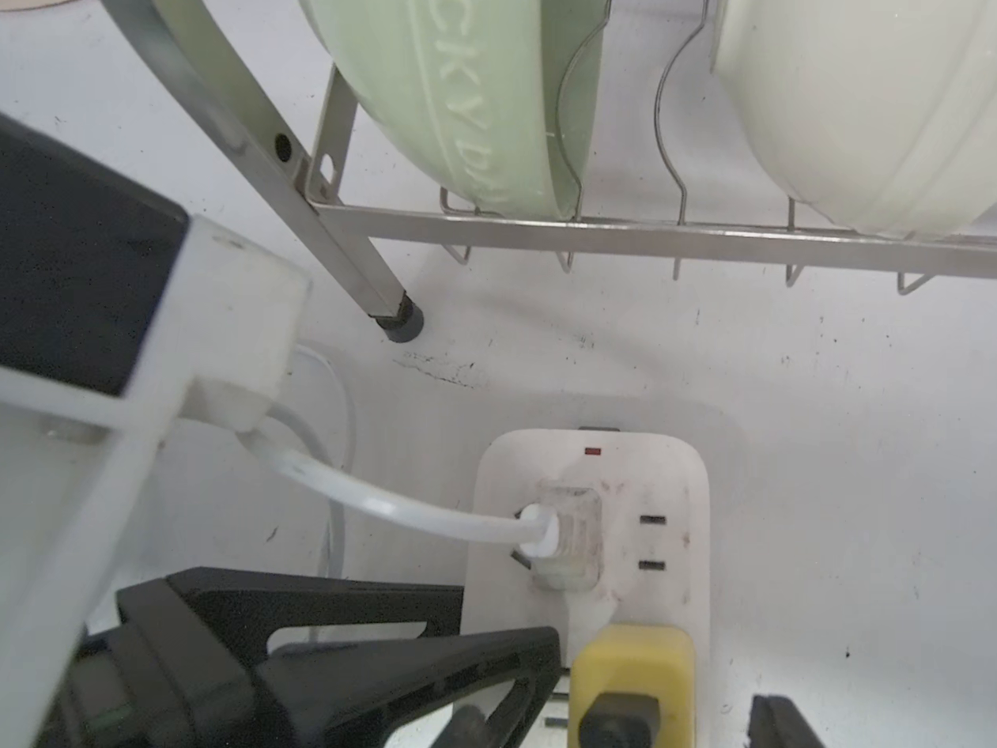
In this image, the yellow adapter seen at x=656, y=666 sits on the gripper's right.
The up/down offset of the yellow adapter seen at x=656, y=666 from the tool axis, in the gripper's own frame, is 0.8 in down.
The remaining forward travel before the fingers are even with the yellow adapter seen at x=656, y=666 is 1.1 in.
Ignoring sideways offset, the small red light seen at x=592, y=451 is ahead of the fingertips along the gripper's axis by 3.9 in.
